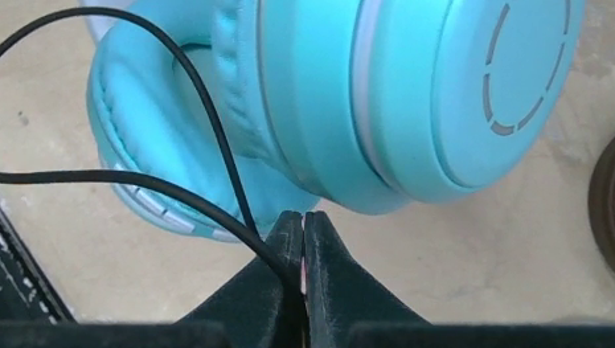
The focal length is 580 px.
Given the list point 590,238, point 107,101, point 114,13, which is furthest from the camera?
point 590,238

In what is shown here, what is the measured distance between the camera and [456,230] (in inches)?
15.96

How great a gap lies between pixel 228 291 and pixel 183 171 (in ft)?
0.247

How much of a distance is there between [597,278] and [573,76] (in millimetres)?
144

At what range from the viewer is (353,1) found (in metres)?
0.091

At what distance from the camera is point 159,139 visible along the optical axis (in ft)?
0.527

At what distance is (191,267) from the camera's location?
41.1 centimetres

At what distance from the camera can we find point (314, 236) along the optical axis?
12.0cm

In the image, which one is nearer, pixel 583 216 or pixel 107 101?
pixel 107 101

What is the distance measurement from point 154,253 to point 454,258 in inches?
8.39

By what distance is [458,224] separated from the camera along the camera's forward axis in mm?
405

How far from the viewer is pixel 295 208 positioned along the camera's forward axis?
0.590 feet

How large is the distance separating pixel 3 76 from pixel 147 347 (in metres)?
0.450

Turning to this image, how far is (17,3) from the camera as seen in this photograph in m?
0.423

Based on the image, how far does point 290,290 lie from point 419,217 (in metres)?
0.324

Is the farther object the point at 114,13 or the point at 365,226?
the point at 365,226

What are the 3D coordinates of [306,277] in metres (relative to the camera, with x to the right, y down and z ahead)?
(0.000, 0.018, 0.101)

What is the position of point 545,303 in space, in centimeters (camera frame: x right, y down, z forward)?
(16.7, 9.1, 40.2)

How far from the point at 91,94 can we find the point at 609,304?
37.7 centimetres

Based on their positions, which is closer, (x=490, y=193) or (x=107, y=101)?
(x=107, y=101)

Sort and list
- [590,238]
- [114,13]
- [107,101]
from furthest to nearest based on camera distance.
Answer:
[590,238] → [114,13] → [107,101]

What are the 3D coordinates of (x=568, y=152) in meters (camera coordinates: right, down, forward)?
(0.185, -0.015, 0.406)

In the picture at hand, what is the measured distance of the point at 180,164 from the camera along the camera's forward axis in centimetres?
16.1
